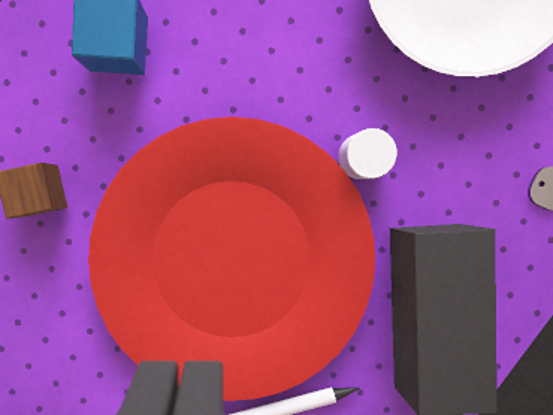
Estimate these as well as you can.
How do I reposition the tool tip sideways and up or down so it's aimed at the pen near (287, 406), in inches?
2.1 inches to the right, 4.4 inches down

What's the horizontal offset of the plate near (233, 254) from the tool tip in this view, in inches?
0.6 inches to the right

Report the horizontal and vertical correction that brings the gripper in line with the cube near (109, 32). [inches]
2.3 inches to the left, 5.0 inches up

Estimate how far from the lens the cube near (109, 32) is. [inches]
10.4 inches

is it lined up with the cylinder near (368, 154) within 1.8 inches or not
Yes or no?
No

